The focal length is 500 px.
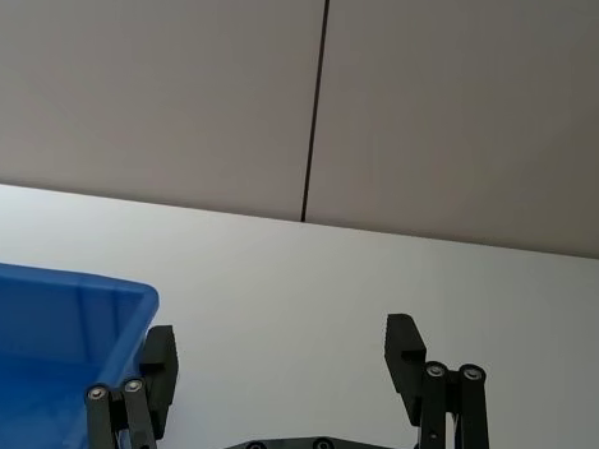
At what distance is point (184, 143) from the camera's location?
1.738 feet

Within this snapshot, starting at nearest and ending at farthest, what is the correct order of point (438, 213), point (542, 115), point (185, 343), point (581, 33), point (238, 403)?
point (238, 403), point (185, 343), point (581, 33), point (542, 115), point (438, 213)

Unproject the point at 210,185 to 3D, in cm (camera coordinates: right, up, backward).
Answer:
(-9.9, 4.3, -55.2)

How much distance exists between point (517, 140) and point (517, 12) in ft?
0.398

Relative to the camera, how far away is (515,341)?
42.7cm

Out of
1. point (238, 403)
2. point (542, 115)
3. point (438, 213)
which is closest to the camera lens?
point (238, 403)

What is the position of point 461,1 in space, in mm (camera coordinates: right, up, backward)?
(142, 196, -444)

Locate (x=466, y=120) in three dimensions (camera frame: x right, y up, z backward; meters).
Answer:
(0.162, 0.101, -0.496)

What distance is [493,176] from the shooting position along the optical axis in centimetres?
52.3

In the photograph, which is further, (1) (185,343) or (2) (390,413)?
(1) (185,343)

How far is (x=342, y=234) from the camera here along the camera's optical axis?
1.778 ft

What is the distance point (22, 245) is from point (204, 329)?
210 millimetres

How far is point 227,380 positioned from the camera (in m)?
0.355

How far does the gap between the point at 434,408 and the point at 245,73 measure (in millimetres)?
409

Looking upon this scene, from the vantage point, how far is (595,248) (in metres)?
0.555

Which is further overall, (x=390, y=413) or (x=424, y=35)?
(x=424, y=35)

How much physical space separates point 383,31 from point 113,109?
0.285 meters

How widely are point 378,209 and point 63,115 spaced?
356 mm

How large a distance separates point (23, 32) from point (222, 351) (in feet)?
1.238

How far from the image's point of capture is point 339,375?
37.3 cm

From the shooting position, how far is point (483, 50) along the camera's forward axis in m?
0.462

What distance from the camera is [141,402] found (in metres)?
0.142

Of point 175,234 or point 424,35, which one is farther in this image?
point 175,234
